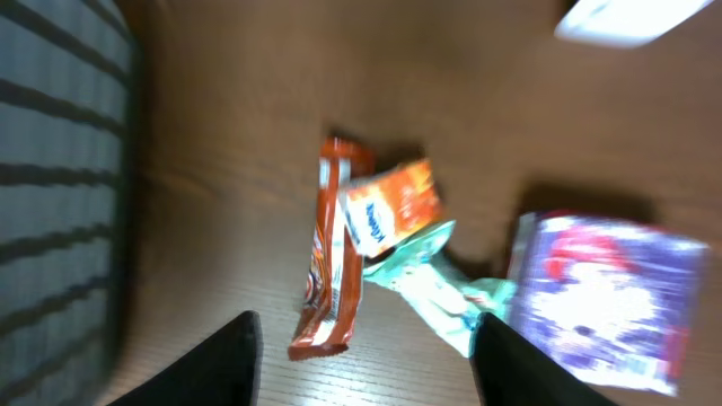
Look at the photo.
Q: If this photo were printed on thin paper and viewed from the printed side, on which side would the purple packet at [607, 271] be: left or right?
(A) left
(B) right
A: (B) right
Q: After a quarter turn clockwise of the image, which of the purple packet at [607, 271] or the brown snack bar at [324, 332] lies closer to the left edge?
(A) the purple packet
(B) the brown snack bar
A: (B) the brown snack bar
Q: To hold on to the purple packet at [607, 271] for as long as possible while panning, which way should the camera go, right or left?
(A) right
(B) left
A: (A) right
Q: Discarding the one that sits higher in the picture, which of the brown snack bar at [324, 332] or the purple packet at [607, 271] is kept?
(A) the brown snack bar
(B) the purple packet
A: (A) the brown snack bar
